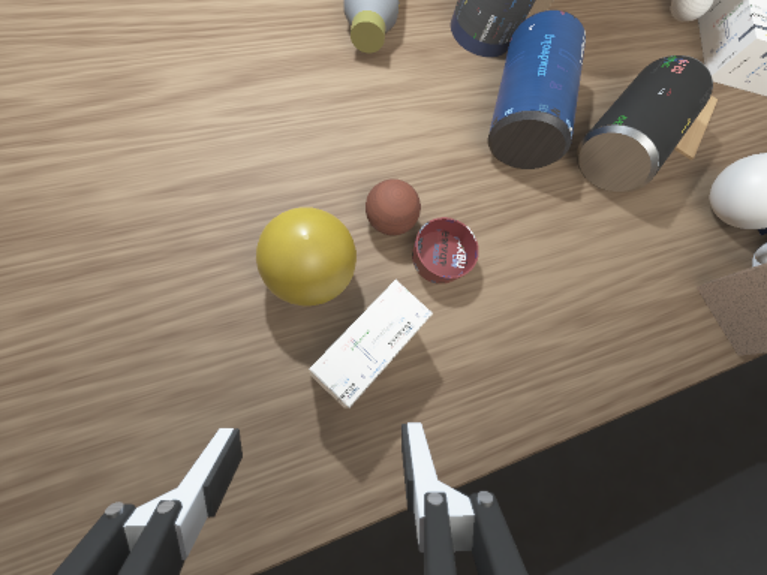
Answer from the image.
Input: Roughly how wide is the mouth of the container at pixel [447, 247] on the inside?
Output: 4.7 cm
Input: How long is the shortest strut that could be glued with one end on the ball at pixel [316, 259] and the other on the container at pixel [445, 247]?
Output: 4.7 cm
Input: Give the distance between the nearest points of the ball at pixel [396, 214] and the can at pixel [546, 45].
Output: 8.8 cm
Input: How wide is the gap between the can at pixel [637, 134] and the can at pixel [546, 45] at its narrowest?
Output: 1.6 cm
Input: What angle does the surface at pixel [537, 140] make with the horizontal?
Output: 90°
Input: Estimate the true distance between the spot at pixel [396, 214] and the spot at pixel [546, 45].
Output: 19.5 cm
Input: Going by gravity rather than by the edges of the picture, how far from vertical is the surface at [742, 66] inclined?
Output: 0°
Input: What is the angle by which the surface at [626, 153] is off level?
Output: 90°
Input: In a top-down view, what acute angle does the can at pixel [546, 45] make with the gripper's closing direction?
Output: 73°
